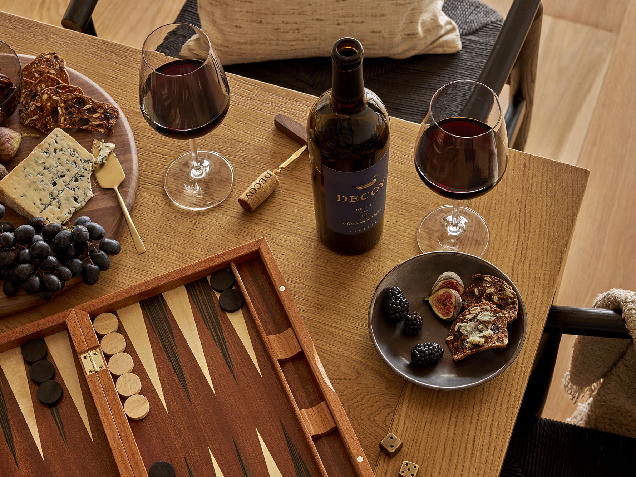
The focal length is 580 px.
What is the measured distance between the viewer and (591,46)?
7.49 ft

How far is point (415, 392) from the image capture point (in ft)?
2.65

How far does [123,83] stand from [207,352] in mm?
581

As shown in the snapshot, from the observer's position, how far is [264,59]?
5.00 feet

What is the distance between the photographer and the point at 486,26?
1579mm

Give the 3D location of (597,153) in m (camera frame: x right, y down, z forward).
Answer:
(1.02, -0.31, 2.09)

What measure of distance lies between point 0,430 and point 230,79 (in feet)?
2.29

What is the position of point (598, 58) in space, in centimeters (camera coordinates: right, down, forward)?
(111, -71, 226)

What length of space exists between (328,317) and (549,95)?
1720 mm

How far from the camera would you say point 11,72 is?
1.05 metres

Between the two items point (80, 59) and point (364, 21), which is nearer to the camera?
point (80, 59)

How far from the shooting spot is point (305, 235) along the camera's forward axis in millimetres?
949

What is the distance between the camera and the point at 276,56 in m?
1.52

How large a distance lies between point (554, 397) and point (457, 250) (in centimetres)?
104

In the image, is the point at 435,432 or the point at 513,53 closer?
the point at 435,432

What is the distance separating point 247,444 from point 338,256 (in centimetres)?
32

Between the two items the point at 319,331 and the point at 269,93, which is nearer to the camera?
the point at 319,331

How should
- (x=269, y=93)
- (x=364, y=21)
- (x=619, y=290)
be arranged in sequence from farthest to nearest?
(x=364, y=21) > (x=269, y=93) > (x=619, y=290)

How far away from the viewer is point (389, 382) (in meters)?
0.82

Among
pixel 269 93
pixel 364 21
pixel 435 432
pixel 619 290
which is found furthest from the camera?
pixel 364 21

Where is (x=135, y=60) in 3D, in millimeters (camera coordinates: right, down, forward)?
(-354, -345, 1130)

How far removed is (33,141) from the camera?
100 centimetres

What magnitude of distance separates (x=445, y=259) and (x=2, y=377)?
2.13ft
